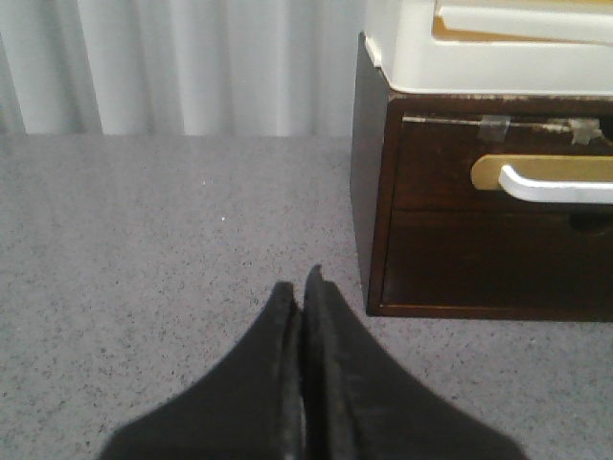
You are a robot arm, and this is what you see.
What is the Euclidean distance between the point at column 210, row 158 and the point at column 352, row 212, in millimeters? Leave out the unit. 276
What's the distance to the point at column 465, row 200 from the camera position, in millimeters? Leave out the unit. 363
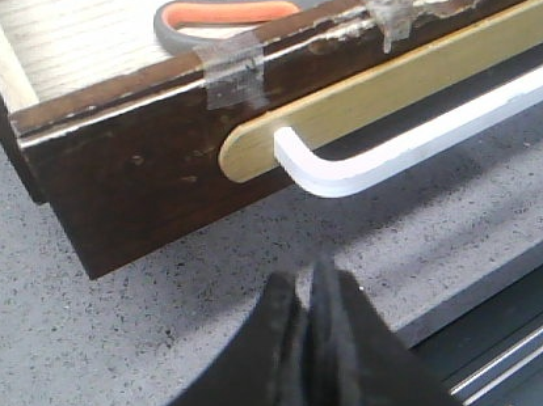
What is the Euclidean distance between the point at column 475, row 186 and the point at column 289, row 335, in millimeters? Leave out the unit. 316
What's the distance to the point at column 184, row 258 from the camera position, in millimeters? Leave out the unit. 371
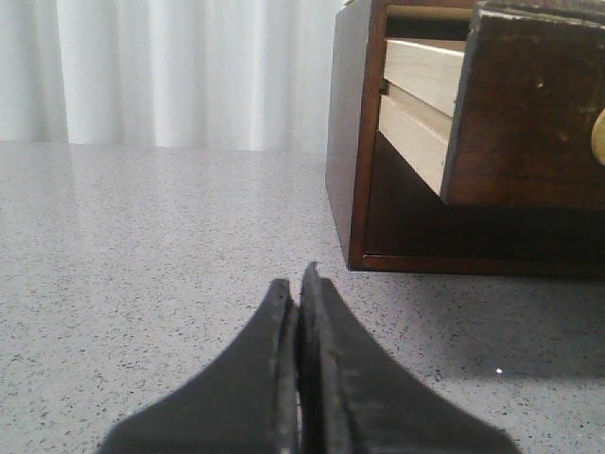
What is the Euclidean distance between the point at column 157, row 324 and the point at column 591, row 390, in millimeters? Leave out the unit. 251
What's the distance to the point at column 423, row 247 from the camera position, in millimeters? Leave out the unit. 366
